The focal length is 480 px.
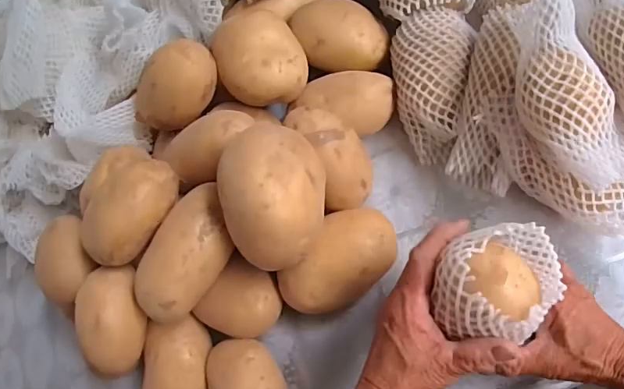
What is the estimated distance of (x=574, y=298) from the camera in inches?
11.71

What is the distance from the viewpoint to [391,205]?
439 mm

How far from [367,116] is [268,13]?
0.143 m

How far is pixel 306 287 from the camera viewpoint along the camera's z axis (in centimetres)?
38.3

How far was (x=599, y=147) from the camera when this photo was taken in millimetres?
300

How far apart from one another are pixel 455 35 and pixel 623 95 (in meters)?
0.159

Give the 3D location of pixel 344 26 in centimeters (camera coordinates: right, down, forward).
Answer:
(2.3, -16.6, 45.2)

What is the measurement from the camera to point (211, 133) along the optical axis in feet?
1.266

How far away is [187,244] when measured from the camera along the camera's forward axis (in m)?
0.362

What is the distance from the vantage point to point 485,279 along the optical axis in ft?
0.853

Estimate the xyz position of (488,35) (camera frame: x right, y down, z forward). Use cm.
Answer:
(14.2, -14.5, 38.4)

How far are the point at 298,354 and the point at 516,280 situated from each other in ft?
0.748

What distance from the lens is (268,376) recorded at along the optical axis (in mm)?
385

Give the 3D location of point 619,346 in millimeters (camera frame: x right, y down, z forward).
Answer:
(211, 99, 270)

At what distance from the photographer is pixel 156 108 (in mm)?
436
